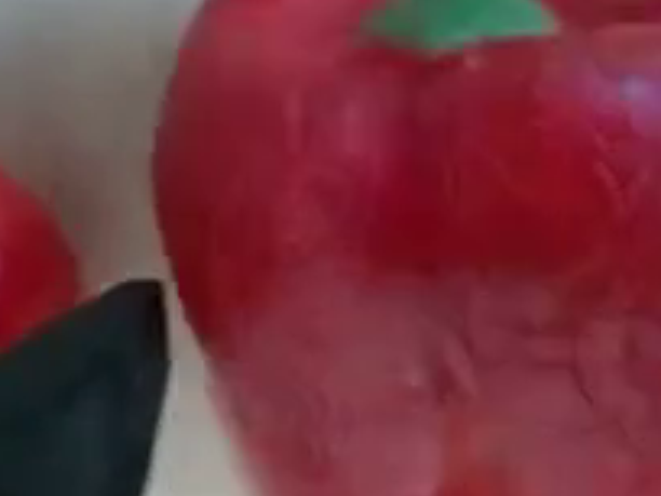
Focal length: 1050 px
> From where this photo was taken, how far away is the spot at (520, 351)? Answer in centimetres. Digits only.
9.5
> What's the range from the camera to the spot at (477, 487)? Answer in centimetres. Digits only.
10.1
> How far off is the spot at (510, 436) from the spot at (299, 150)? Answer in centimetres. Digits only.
3.3
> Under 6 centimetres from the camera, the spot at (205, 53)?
no
